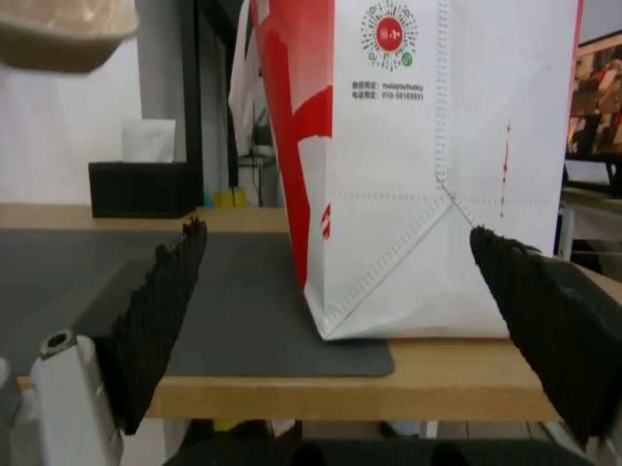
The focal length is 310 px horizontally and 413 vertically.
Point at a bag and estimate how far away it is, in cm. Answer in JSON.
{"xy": [427, 162], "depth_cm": 25.3}
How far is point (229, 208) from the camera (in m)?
0.829
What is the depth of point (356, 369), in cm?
25.3
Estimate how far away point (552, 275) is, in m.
0.085
